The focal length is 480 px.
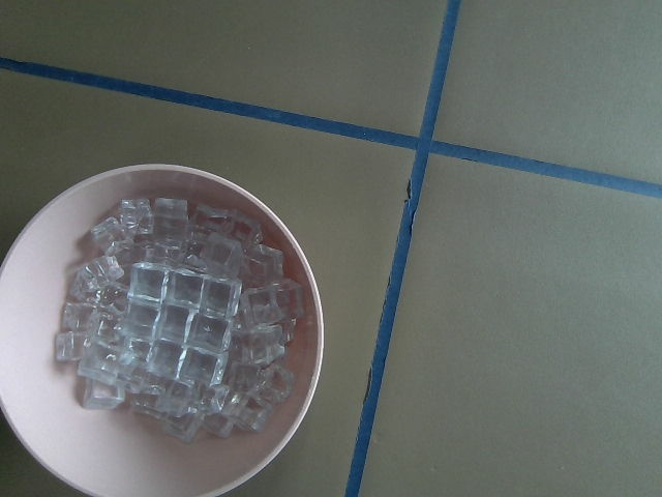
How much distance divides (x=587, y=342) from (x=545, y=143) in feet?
0.511

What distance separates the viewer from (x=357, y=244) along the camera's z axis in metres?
0.374

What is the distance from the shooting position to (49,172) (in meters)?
0.385

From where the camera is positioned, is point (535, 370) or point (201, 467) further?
point (535, 370)

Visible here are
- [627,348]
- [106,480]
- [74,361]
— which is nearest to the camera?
[106,480]

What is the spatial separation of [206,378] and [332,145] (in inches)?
7.73

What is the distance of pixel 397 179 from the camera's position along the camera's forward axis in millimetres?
374

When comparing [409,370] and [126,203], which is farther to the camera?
[409,370]

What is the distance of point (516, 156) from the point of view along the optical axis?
371mm

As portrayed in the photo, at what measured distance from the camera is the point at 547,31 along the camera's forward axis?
1.223ft

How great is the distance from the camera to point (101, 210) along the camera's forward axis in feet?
1.052

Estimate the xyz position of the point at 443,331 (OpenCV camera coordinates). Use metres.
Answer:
(0.086, 0.066, 0.369)

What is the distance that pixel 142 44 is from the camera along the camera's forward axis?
385mm

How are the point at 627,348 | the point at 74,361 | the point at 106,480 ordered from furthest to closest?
the point at 627,348 > the point at 74,361 > the point at 106,480

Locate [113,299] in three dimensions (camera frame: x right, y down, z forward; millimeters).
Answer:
(-151, 36, 330)

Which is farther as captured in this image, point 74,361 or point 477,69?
point 477,69

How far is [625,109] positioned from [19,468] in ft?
1.805

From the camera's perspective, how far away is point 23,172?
0.386 metres

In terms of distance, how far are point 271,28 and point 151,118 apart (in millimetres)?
120

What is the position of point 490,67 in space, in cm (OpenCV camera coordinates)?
(12.4, -14.0, 37.4)

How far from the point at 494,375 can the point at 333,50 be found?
28.3 centimetres

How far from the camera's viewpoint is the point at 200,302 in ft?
1.054

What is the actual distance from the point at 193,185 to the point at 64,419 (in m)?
0.176
